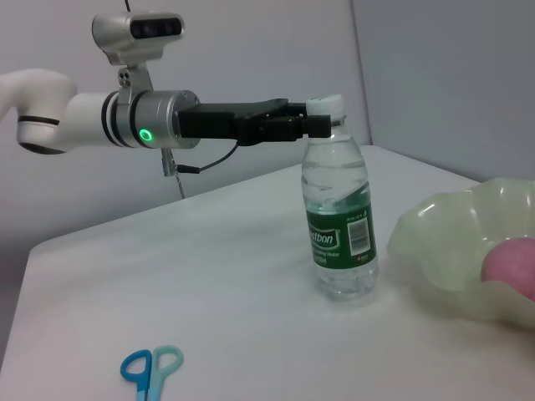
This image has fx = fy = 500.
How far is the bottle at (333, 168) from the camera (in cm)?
46.6
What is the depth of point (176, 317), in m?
0.516
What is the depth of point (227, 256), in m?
0.621
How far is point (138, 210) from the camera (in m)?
0.862
